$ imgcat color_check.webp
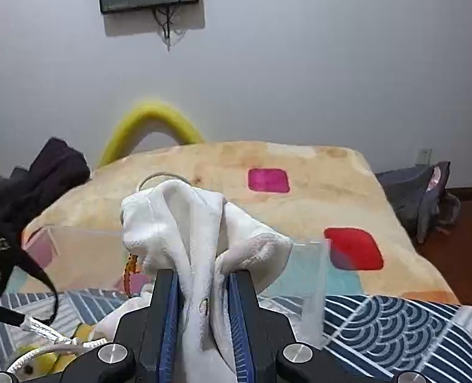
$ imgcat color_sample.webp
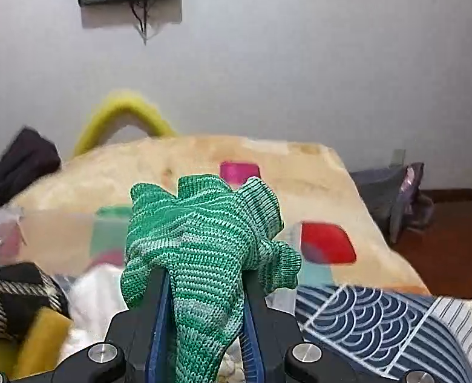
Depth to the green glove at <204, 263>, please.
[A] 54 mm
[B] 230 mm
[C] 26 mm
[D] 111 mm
D
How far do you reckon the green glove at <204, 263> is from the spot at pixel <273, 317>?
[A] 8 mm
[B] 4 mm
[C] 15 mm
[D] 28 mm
D
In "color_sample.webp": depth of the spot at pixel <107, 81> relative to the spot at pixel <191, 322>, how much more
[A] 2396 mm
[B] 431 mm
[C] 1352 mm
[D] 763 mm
C
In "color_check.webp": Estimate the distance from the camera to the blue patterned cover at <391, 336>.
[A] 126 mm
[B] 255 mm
B
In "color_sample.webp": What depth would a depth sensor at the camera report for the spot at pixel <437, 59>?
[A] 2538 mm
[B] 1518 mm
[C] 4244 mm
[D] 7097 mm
B
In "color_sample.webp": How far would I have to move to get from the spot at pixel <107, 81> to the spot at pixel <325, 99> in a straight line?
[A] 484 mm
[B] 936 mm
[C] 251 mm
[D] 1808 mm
B
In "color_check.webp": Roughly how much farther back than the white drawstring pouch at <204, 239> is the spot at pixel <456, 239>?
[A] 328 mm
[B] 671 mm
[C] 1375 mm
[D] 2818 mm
C
